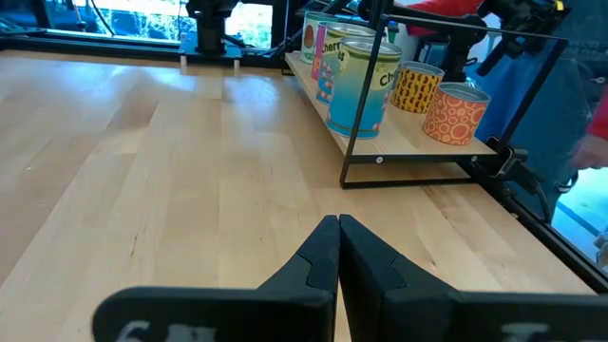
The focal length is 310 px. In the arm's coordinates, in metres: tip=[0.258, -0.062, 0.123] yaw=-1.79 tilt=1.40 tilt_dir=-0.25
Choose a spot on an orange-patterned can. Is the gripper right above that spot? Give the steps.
Orange-patterned can: at (459, 104)
Spot straight below the gripper: below the picture
Gap right in the picture ≈ 0.172 m
Gap up in the picture ≈ 0.268 m
Picture right, in the arm's axes = (cos(yaw), sin(yaw)) = (cos(-1.79), sin(-1.79)) = (-0.217, -0.976)
Picture up, in the arm's axes = (-sin(yaw), cos(yaw)) = (0.976, -0.217)
Move = gap right × picture right + gap up × picture up = 0.172 × (-0.217, -0.976) + 0.268 × (0.976, -0.217) = (0.224, -0.226) m
Goal = tip + move = (0.258, -0.062) + (0.224, -0.226) = (0.482, -0.288) m
Distance to move = √(0.224² + (-0.226)²) = 0.318 m
Lined up (within 0.02 m)? 0.318 ≥ 0.02, so no
